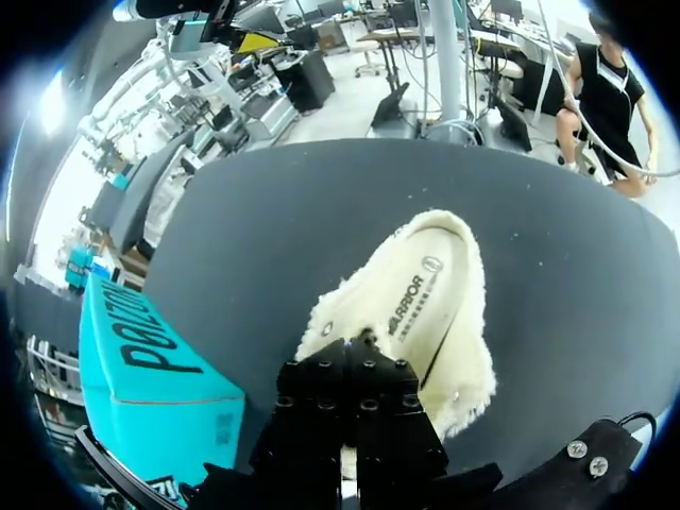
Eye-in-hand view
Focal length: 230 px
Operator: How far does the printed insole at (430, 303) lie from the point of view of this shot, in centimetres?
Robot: ~15.6 cm
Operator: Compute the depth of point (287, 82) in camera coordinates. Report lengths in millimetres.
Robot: ~1469 mm
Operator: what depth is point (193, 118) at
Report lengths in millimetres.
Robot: ~2271 mm
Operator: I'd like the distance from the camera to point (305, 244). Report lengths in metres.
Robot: ~0.250 m
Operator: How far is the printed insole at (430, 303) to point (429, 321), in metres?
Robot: ~0.014 m
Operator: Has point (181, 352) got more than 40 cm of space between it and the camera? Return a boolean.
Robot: false
